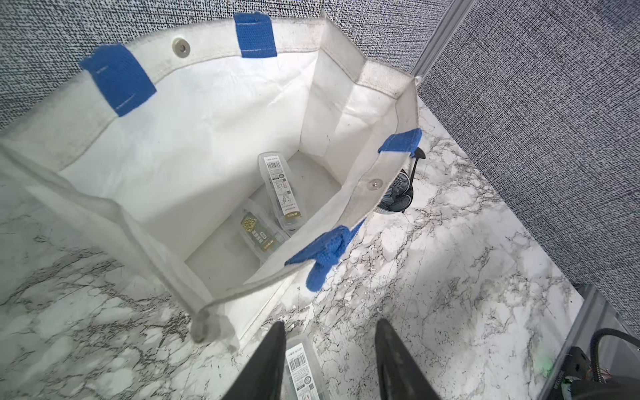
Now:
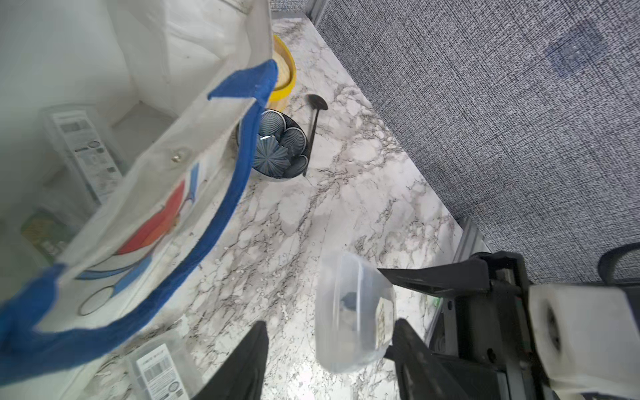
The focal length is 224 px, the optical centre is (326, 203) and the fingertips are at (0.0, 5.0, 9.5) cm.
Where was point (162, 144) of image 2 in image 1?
[361, 176]
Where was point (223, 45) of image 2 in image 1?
[373, 117]
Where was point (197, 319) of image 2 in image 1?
[319, 310]
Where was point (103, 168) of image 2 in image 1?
[285, 191]
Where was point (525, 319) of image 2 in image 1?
out of view
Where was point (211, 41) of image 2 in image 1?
[366, 115]
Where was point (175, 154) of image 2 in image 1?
[373, 182]
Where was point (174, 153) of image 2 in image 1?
[372, 181]
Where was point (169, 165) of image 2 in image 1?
[370, 188]
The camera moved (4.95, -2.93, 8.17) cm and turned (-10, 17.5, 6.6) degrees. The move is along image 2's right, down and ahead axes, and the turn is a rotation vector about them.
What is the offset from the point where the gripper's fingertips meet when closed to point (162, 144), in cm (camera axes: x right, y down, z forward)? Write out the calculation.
In image 1: (361, 176)
Lens distortion: small
With the camera's turn undone = (361, 176) rotated by (10, -17.5, -6.6) degrees = (286, 135)
Parallax in x = 286 - 162 = 124 px
Pixels from centre = 286 - 326 = -40 px
Depth = (focal length * move right - pixels from centre * move ahead) / parallax = (224 * 4.95 - (-40) * 8.17) / 124 = (1108.8 - (-326.8)) / 124 = 1435.6 / 124 = 11.6 cm
Right of the camera ~ -8.5 cm
Down from the camera ~ -2.9 cm
Offset = (right, down, depth) - fingertips = (-8.5, -2.9, 11.6) - (0.0, 5.0, 9.5) = (-8.5, -7.9, 2.1) cm
Between the fingers? no
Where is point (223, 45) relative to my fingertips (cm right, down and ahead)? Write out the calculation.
In image 1: (373, 117)
Lens distortion: small
With the camera's turn undone = (373, 117) rotated by (10, -17.5, -6.6) degrees = (292, 68)
Parallax in x = 292 - 223 = 69 px
Pixels from centre = 292 - 326 = -34 px
Depth = (focal length * move right - pixels from centre * move ahead) / parallax = (224 * 4.95 - (-34) * 8.17) / 69 = (1108.8 - (-277.78)) / 69 = 1386.58 / 69 = 20.1 cm
Right of the camera ~ -9.3 cm
Down from the camera ~ -13.3 cm
Offset = (right, down, depth) - fingertips = (-9.3, -13.3, 20.1) - (0.0, 5.0, 9.5) = (-9.3, -18.3, 10.6) cm
Between the fingers? no
